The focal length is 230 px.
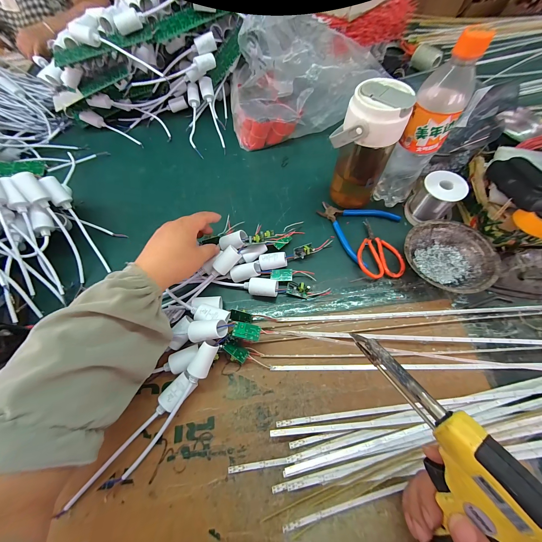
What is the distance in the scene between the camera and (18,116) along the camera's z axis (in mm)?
548

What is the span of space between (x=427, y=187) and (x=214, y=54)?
0.560 meters

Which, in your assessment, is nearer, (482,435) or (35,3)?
(482,435)

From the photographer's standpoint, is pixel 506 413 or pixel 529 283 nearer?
pixel 506 413

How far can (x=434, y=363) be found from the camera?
0.313m

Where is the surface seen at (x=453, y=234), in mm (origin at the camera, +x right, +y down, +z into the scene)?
(308, -62, 386)

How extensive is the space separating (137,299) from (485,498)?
0.345 m

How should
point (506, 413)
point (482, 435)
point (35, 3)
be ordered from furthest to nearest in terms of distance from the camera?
point (35, 3), point (506, 413), point (482, 435)

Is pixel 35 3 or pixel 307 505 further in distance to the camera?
pixel 35 3

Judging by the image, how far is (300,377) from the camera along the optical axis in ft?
1.041

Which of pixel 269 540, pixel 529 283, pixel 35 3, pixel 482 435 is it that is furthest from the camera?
pixel 35 3

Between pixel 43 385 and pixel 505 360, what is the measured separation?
540 millimetres

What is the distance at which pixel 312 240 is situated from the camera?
1.382 ft

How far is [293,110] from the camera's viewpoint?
1.630 feet

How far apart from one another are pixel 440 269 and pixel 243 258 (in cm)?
31.8

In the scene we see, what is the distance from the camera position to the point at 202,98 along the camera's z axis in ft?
1.884

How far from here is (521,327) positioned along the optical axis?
33.6cm

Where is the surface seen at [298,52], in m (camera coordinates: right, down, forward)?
(0.056, -0.442, 0.465)

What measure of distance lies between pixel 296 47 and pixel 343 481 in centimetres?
72.9

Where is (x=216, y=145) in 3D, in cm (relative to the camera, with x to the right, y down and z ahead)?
(-12.9, -30.0, 54.7)

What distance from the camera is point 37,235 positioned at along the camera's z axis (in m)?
0.377

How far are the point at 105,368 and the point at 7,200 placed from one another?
341 millimetres

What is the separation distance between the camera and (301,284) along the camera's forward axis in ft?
1.199
